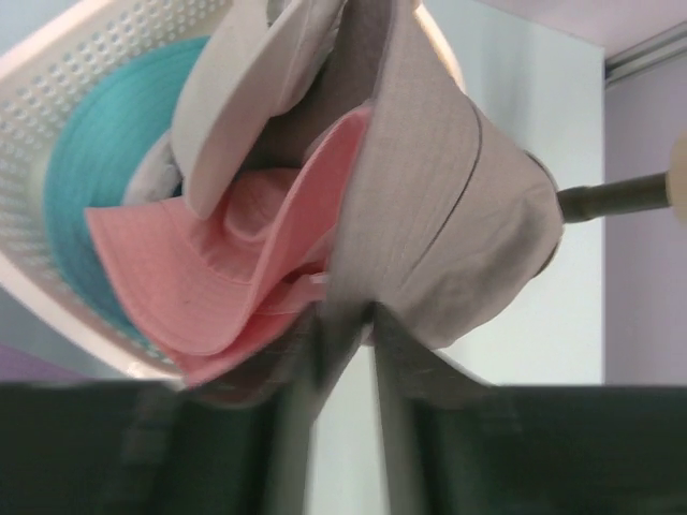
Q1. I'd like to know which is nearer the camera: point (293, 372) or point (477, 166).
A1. Point (293, 372)

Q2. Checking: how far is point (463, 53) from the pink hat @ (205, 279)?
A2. Approximately 388 millimeters

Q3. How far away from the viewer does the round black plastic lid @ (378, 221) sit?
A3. I can't see the round black plastic lid here.

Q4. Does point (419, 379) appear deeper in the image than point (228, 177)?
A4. No

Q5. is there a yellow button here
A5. No

